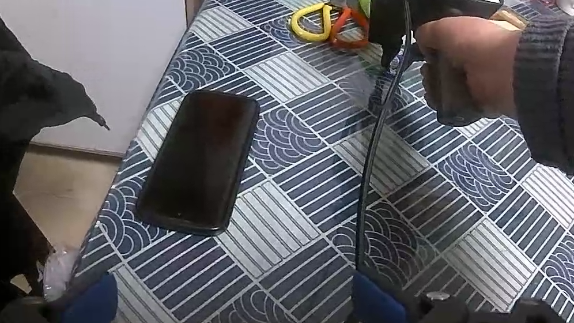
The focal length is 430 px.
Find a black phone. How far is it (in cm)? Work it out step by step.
Location: (188, 193)
Edge pixels: (159, 149), (242, 173)
Span in the image = sqrt((242 - 159)**2 + (173 - 149)**2) = 86 px
Actual span ~ 8.2 cm
Depth = focal length * actual span / span in the image = 430 * 8.2 / 86 = 41.0 cm
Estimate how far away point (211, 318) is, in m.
0.31
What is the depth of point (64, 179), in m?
1.34
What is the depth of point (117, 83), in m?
1.06
